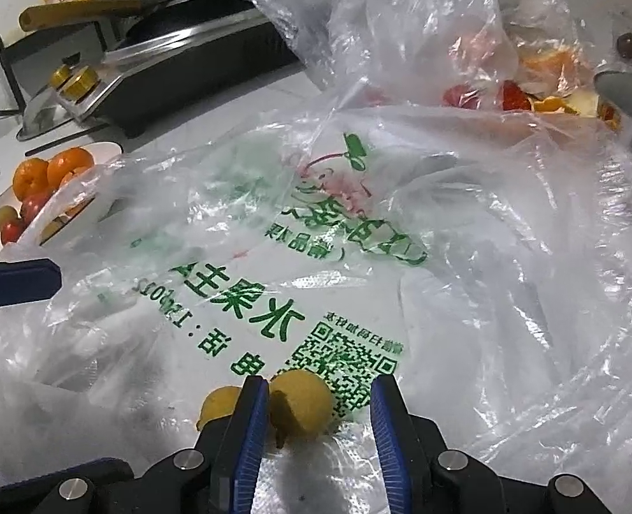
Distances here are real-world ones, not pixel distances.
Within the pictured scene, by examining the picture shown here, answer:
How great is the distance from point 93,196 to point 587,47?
16.82 inches

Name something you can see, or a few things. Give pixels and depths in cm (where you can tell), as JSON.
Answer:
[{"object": "frying pan", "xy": [172, 25], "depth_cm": 41.1}, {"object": "clear plastic bag", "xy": [261, 274]}]

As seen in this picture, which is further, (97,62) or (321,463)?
(97,62)

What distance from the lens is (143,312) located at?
195mm

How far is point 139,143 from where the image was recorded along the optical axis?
374mm

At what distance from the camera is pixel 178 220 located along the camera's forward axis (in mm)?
243

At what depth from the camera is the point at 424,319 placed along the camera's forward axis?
0.165 meters

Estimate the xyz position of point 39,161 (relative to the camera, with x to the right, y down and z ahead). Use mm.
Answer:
(-255, -93, 290)

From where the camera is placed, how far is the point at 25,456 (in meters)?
0.128

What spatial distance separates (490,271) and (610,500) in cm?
10.8

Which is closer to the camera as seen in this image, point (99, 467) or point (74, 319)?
point (99, 467)

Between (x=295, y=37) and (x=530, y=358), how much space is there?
0.374 metres

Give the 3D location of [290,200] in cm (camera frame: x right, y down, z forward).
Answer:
(-1.5, -3.4, 23.2)

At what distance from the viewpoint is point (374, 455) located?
0.124 meters

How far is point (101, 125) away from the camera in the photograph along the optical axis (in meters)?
0.453

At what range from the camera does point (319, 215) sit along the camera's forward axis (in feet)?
0.749

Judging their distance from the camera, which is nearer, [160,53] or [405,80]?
[405,80]

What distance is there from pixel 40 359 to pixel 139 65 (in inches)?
11.37
